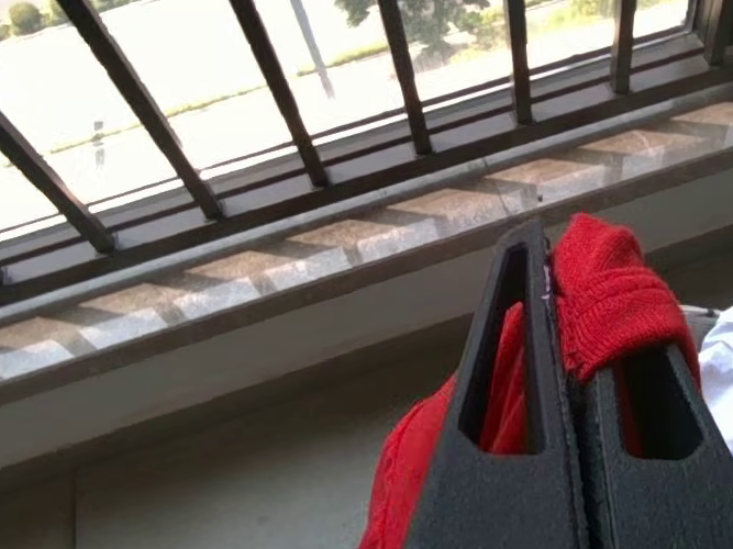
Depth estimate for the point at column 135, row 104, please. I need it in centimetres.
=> 76.4
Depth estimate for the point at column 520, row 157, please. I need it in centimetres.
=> 93.0
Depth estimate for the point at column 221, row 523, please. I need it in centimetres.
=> 98.9
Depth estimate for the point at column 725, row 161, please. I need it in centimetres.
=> 92.4
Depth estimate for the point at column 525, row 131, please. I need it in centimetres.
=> 87.4
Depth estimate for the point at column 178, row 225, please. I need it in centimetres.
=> 91.9
